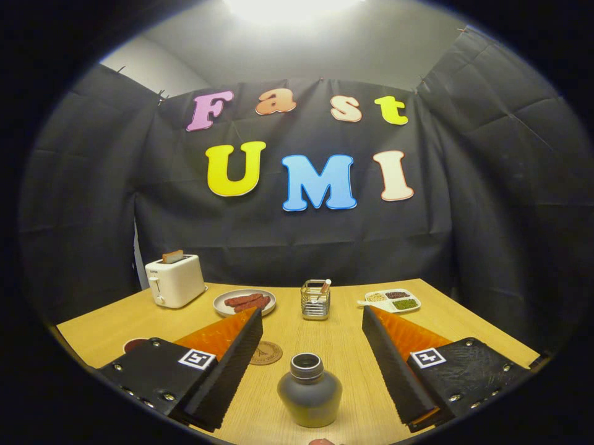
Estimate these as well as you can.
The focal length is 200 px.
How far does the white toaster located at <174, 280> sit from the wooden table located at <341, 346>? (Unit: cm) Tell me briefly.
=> Just about 57.0 cm.
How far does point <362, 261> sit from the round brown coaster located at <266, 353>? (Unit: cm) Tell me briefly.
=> Just about 65.7 cm.
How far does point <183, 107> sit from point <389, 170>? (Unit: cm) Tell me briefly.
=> Just about 147.7 cm.
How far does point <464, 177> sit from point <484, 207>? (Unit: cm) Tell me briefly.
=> Just about 20.2 cm.
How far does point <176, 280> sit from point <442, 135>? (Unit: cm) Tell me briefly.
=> Just about 142.6 cm.
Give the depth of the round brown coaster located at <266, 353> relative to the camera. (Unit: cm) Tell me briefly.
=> Somewhere near 34.3 cm.
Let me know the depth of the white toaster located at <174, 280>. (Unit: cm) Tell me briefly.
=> Somewhere near 57.9 cm.
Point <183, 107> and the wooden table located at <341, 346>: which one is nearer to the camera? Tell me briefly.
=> The wooden table located at <341, 346>, I think.
